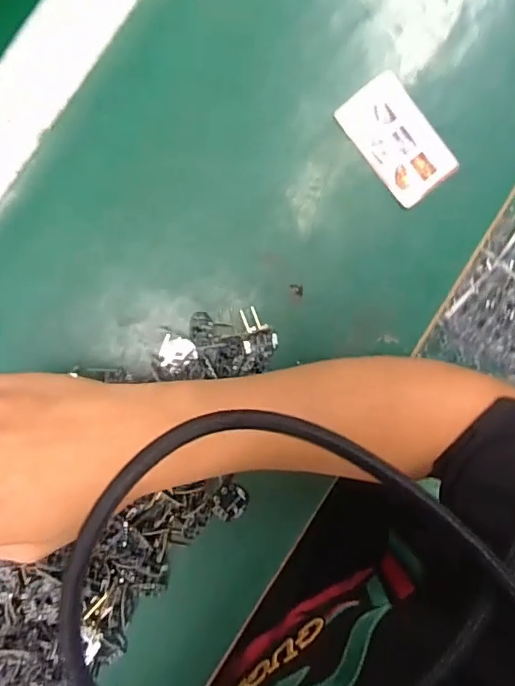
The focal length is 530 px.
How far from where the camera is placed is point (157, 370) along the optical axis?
350 millimetres

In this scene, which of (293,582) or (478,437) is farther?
(293,582)

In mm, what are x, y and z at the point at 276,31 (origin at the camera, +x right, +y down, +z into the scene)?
(14, -234, 397)

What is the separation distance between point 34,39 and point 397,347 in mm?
324

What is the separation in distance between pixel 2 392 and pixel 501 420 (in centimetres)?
26.2

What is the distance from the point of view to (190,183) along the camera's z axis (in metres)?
0.383

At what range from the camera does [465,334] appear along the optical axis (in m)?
1.016

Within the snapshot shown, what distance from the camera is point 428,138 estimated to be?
380 mm

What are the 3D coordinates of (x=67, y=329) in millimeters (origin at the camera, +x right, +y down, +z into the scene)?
(-129, -9, 360)

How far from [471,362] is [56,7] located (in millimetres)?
899

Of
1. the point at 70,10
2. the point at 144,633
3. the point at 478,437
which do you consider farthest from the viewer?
the point at 144,633

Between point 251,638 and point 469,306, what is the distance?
0.848 metres

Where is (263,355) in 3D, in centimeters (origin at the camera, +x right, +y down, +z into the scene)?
(0.4, 0.8, 36.5)

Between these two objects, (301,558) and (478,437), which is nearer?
(478,437)

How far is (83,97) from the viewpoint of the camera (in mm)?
355

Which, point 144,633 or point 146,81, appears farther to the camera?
point 144,633

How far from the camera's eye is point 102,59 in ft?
1.174

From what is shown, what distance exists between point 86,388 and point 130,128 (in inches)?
8.04

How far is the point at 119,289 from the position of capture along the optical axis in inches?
14.36

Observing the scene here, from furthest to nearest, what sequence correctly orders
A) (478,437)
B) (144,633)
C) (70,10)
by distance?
(144,633) → (70,10) → (478,437)

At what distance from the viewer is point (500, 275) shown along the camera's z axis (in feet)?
3.466

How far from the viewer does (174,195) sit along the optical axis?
1.243 ft

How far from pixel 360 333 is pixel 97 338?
18.5 cm
